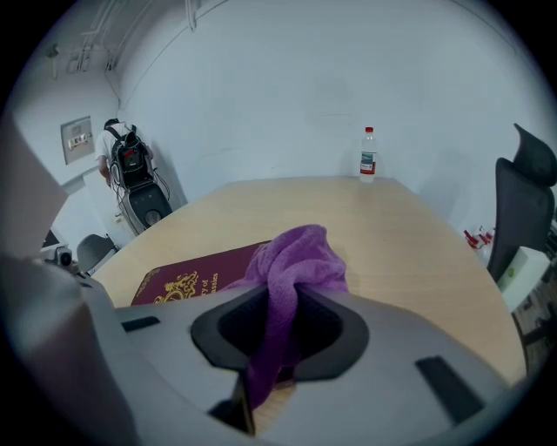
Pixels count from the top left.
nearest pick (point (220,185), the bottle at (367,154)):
the bottle at (367,154)
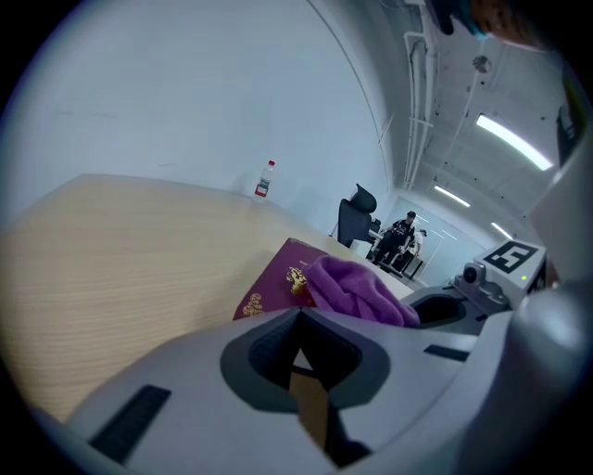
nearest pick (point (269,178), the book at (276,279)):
the book at (276,279)
